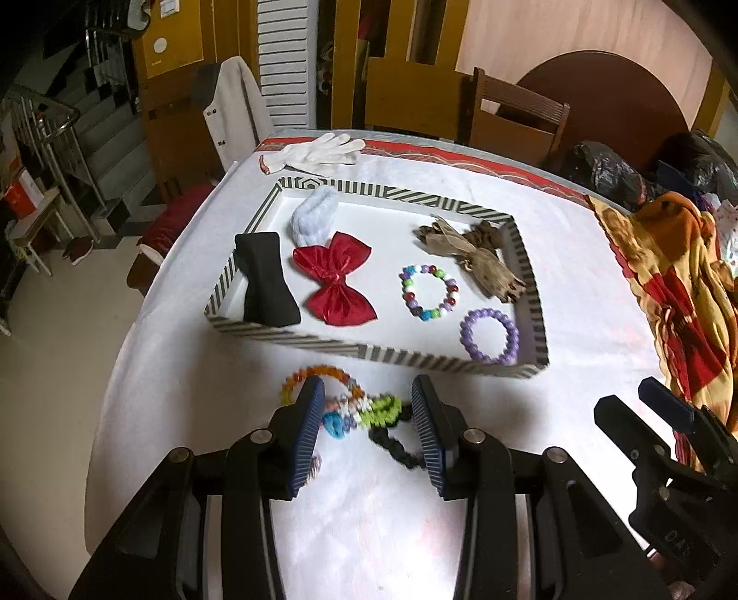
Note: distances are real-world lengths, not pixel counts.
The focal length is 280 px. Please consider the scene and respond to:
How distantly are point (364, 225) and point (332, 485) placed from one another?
11.59 inches

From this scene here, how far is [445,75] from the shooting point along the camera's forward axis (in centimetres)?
67.3

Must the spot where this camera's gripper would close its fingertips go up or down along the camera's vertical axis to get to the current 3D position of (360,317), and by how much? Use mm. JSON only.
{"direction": "up", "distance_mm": 27}

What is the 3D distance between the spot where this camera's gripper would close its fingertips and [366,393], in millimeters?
116

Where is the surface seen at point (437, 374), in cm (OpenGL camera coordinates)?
(6.3, -6.0, -25.4)

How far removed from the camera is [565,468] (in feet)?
0.19

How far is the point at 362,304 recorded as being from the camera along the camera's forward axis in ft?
0.89

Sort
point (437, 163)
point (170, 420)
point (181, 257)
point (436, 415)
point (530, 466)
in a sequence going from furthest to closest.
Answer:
point (437, 163)
point (181, 257)
point (170, 420)
point (436, 415)
point (530, 466)

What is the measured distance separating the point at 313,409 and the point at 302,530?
16.0cm

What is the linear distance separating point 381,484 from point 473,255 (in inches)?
9.94

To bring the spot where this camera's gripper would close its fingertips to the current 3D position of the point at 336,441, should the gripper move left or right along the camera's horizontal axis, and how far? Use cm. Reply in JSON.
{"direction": "left", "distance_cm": 2.7}

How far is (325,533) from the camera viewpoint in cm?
17.2

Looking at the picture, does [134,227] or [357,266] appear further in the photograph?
[134,227]

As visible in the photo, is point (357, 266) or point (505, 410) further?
point (357, 266)

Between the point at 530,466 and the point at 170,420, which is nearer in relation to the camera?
the point at 530,466

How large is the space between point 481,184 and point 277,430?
1.667 feet

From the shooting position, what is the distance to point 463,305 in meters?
0.30

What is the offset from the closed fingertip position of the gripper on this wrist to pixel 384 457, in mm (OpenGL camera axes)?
(13, -87, -81)

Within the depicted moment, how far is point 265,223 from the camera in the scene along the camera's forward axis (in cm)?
32.8

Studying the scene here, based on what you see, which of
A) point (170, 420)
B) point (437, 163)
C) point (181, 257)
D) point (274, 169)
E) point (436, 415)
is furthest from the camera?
point (437, 163)

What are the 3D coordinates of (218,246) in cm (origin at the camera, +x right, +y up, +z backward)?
(-19.3, 8.0, -31.8)

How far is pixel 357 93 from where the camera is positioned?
0.82 meters

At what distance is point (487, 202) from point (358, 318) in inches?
12.48

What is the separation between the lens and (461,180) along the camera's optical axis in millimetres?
447

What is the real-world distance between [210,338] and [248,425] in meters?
0.10

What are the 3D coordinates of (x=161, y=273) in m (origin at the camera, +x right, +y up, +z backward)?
(-0.276, 0.048, -0.301)

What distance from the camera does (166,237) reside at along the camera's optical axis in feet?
2.44
